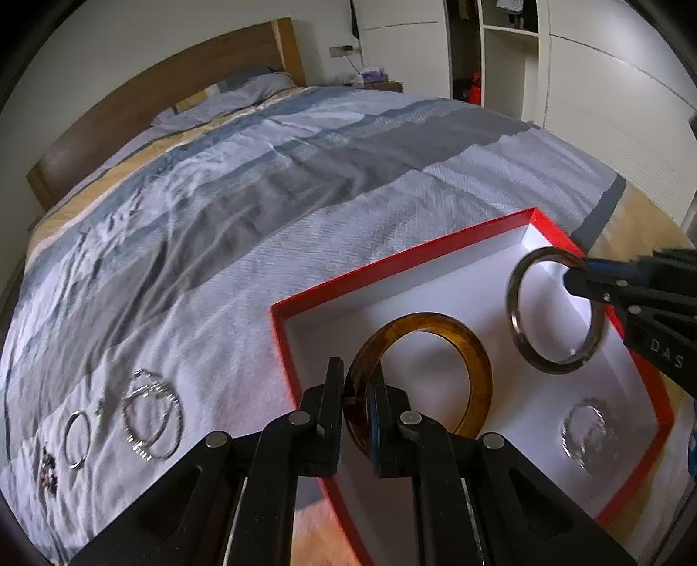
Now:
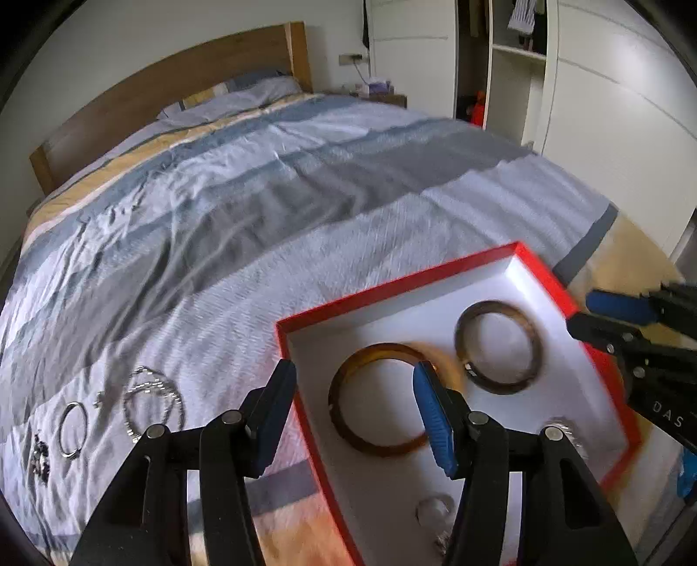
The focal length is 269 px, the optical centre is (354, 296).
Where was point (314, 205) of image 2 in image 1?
[312, 190]
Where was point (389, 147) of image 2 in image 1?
[386, 129]
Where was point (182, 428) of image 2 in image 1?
[181, 432]
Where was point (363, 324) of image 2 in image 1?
[370, 307]
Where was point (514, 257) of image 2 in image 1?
[530, 226]
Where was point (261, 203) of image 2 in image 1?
[257, 193]
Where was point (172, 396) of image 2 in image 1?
[170, 399]
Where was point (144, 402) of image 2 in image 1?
[143, 407]
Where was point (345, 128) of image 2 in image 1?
[340, 115]
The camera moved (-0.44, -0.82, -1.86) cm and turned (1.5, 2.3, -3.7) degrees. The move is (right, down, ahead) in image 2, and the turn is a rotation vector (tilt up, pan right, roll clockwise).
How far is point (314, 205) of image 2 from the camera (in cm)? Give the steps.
In image 1: (312, 190)
Lens distortion: too large to triangulate
Depth by eye ≈ 30.6 cm
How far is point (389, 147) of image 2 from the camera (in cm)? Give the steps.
In image 1: (386, 129)
Lens distortion: too large to triangulate
Depth by eye ≈ 41.9 cm
